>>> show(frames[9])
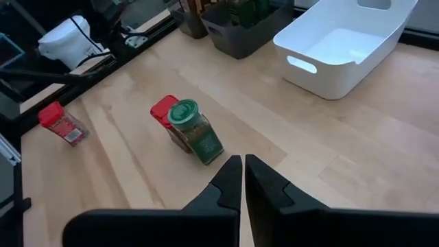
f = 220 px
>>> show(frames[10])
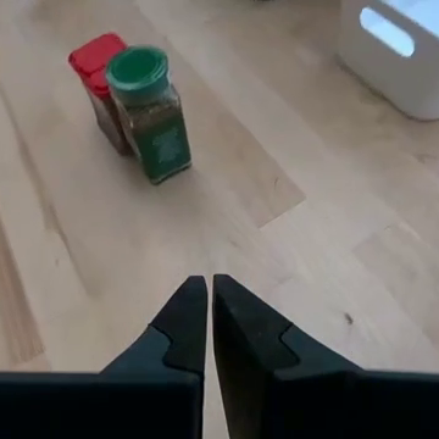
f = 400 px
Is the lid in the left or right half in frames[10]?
left
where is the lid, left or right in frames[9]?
left
